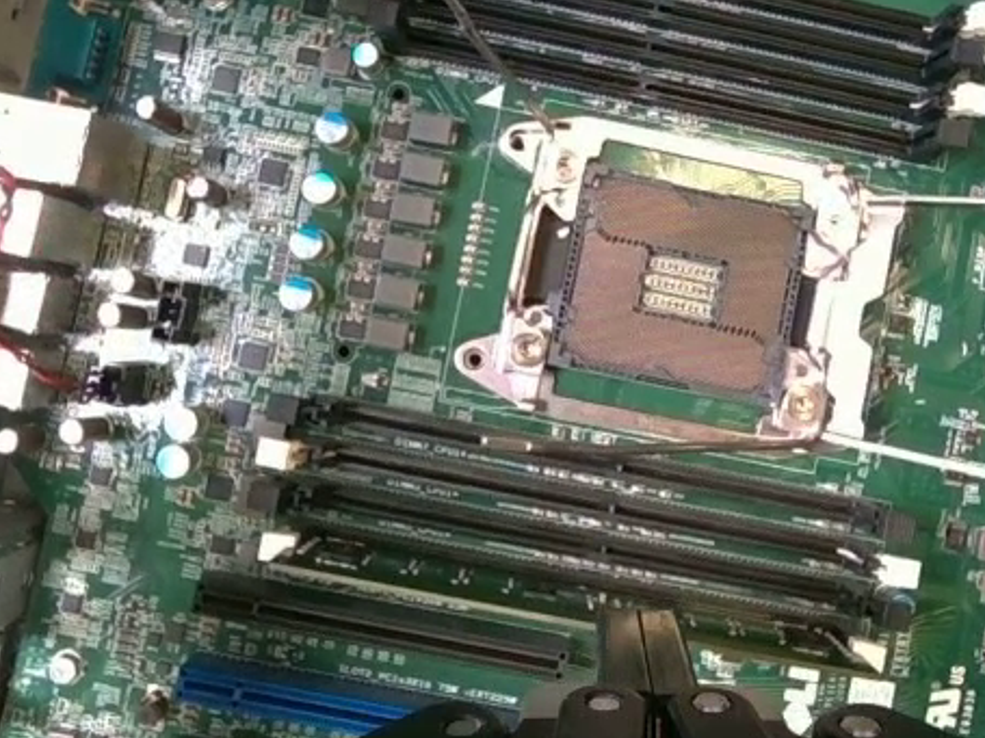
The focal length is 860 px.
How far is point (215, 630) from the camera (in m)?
0.211
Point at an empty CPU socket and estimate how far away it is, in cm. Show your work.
Position in the image: (676, 286)
Edge pixels: (567, 263), (793, 306)
Span in pixels = √((793 - 567)² + (306 - 263)²) = 230 px
True span ≈ 5.9 cm
Distance from the camera = focal length · true span / span in pixels = 860 · 5.9 / 230 = 22.1 cm
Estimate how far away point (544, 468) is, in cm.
21.4
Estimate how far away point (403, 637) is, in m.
0.210
